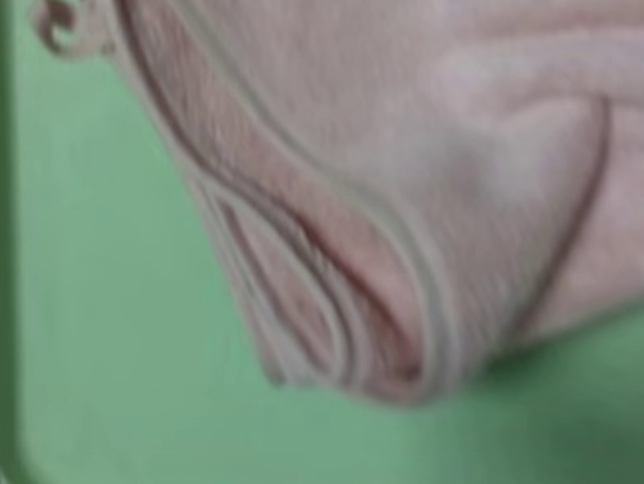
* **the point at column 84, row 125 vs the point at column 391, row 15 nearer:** The point at column 391, row 15.
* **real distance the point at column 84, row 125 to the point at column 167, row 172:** 31 mm.
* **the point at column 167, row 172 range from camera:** 317 mm.
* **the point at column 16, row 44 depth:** 320 mm.
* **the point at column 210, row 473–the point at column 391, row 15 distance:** 161 mm.
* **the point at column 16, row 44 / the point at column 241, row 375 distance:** 129 mm.
